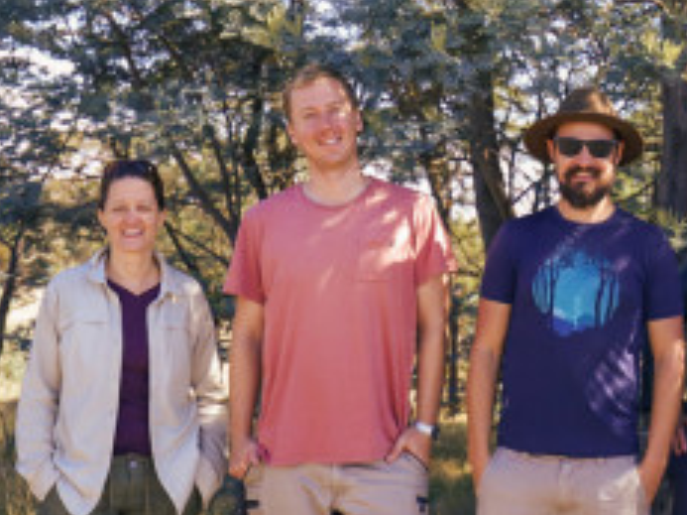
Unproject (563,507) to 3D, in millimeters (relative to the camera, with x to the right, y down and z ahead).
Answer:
(685, 778, 4138)

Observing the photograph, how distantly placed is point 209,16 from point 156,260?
6.10 ft

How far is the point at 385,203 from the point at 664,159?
8.17 feet

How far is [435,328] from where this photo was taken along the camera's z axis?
4412mm

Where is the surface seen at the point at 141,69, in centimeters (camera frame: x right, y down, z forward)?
(-104, -97, 704)

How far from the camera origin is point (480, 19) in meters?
4.86

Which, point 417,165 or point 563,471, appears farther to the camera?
point 417,165

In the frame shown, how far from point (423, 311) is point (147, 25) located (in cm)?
291

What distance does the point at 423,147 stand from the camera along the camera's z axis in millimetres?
5461

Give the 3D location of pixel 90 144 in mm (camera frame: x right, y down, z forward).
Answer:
(-1295, -580, 7022)

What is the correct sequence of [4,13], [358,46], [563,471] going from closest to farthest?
[563,471] < [358,46] < [4,13]

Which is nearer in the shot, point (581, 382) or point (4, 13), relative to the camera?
point (581, 382)

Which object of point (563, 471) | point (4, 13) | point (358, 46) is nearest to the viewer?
point (563, 471)

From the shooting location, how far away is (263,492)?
14.6 ft

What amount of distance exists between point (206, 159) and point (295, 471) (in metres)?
3.43

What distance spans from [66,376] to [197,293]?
52cm

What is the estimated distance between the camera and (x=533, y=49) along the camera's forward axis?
16.1 ft

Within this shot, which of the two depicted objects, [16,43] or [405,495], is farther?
[16,43]

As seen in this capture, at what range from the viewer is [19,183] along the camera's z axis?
22.4ft

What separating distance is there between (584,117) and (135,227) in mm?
1528

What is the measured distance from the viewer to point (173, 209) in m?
8.52

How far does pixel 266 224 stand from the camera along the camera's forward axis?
4.45 metres

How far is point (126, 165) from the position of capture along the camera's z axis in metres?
4.57
